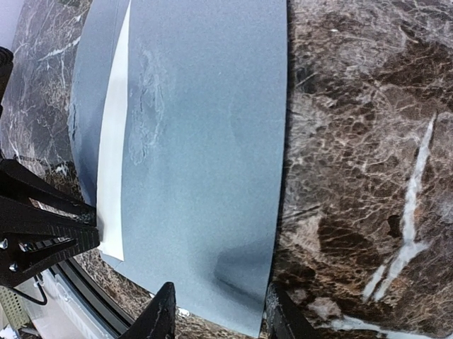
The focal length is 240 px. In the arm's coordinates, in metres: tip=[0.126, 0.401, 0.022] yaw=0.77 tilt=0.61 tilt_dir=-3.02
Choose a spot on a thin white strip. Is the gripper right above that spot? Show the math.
Thin white strip: pixel (109, 164)
Where the gripper would land: (232, 282)
Gap right in the image ≈ -0.083 m
Gap up in the image ≈ 0.052 m
Image right, in the arm's axes = (cos(yaw), sin(yaw)) = (cos(0.77), sin(0.77)) = (0.718, 0.696)
Image up, in the arm's axes = (-sin(yaw), cos(yaw)) = (-0.696, 0.718)
Move = gap right × image right + gap up × image up = -0.083 × (0.718, 0.696) + 0.052 × (-0.696, 0.718) = (-0.096, -0.020) m
Target = tip + move = (0.126, 0.401) + (-0.096, -0.020) = (0.030, 0.381) m
Length of the move = √((-0.096)² + (-0.020)²) = 0.098 m
Lined up (within 0.02 m)? 0.098 ≥ 0.02, so no
